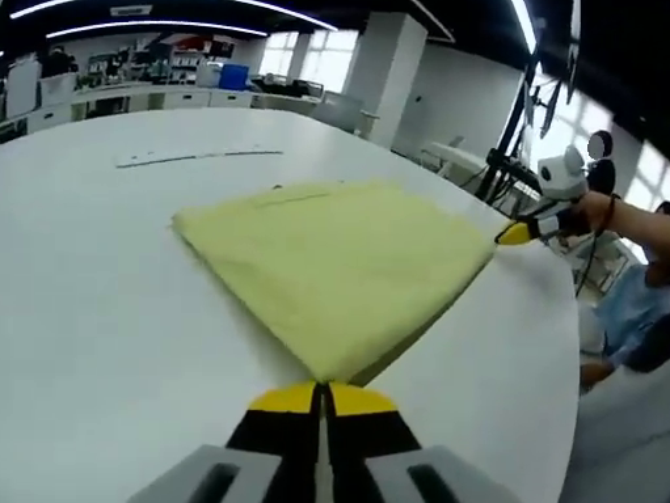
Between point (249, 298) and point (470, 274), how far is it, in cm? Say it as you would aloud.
Twenty-three centimetres
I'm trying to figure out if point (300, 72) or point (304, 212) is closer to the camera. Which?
Point (304, 212)
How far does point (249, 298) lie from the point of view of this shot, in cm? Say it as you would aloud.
Seventeen centimetres
